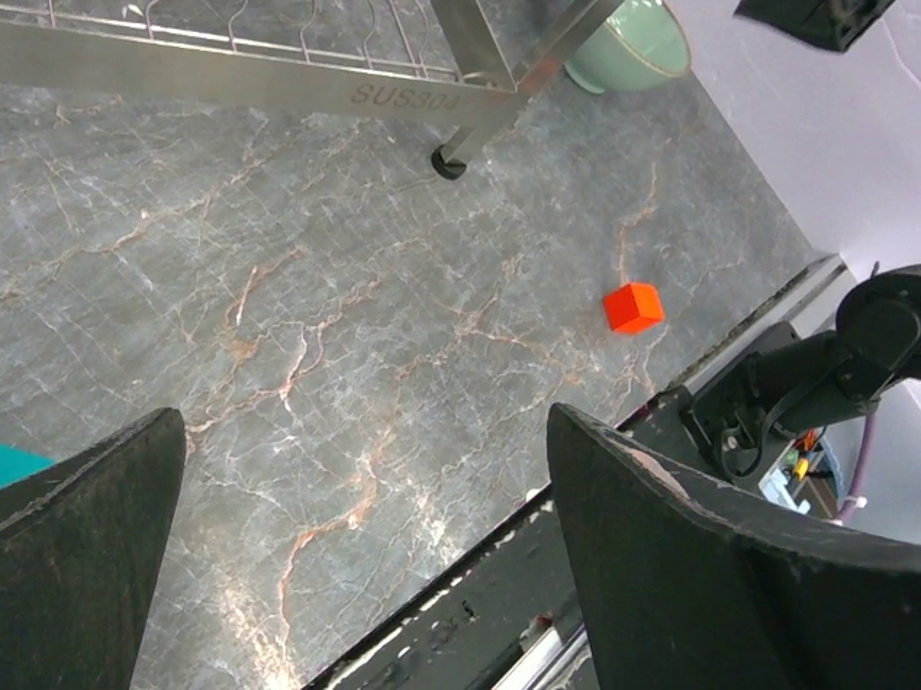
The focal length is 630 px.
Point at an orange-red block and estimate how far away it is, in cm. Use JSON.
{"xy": [631, 305], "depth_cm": 41.1}
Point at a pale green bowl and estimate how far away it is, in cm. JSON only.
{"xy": [631, 55], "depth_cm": 47.4}
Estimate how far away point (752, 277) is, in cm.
55.3
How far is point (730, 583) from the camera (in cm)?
7.4
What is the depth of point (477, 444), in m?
0.331
